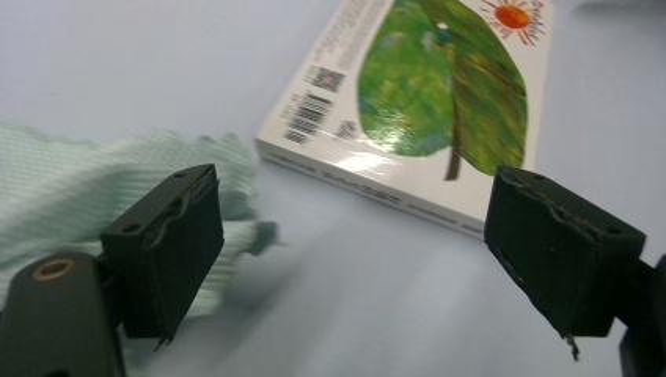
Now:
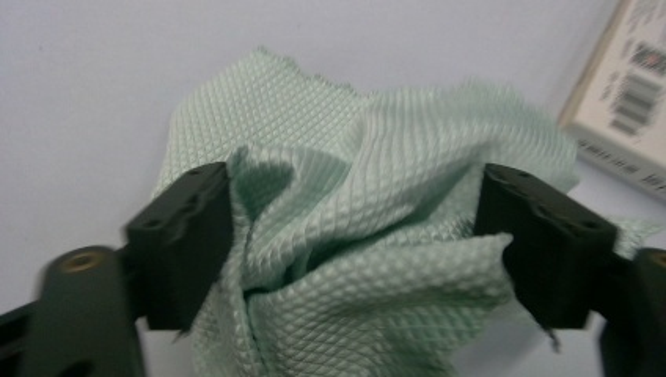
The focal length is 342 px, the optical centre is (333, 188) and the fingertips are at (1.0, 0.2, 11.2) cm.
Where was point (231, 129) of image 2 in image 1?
out of view
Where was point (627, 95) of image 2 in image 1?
[303, 110]
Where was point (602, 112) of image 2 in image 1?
[280, 127]
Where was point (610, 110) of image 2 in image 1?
[287, 125]
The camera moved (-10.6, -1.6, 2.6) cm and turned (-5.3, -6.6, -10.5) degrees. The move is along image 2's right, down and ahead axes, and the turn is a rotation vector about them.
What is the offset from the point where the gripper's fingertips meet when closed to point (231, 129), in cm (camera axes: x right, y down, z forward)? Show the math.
Same point in image 1: out of view, so can't triangulate
Depth by eye ≈ 12.8 cm
Right of the camera = (x - centre x) · depth / focal length = (231 - 333) · 12.8 / 342 = -3.8 cm
Down from the camera = (y - centre y) · depth / focal length = (129 - 188) · 12.8 / 342 = -2.2 cm
From the fingertips = (right, down, depth) - fingertips = (-3.8, -2.2, 12.8) - (1.0, 0.2, 11.2) = (-4.8, -2.4, 1.6) cm
If I closed now, would that point be between the fingertips? no
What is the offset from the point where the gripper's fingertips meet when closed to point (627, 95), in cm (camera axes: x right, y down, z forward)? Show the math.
Same point in image 1: (303, 110)
Lens distortion: small
Corrected for the turn = (303, 110) rotated by (5.3, 6.6, 10.5) degrees = (360, 75)
Shift in x = 360 - 627 = -267 px
Pixels from centre = 360 - 333 = 27 px
Depth = (focal length · move right - pixels from centre · move ahead) / shift = (342 · (-10.6) - 27 · 2.6) / (-267) = (-3625.2 - 70.2) / (-267) = -3695.4 / (-267) = 13.8 cm
Right of the camera ≈ 12.0 cm
Down from the camera ≈ -3.9 cm
From the fingertips = (right, down, depth) - fingertips = (12.0, -3.9, 13.8) - (1.0, 0.2, 11.2) = (11.0, -4.1, 2.6) cm
If I closed now, would that point be between the fingertips? no
